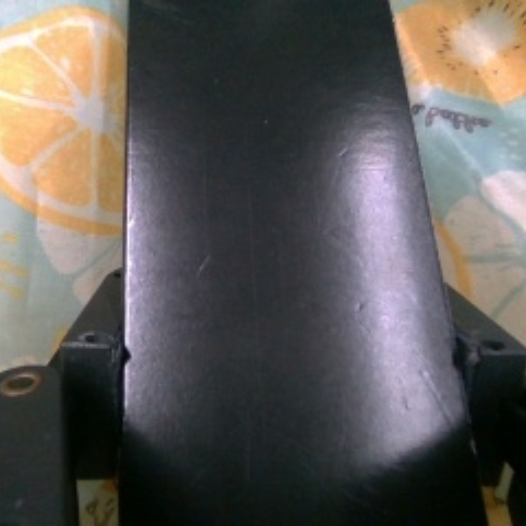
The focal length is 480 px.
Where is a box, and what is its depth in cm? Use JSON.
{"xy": [275, 220], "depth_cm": 8.1}
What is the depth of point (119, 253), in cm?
13.0
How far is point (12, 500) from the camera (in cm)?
4.8
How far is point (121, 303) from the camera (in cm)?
7.7
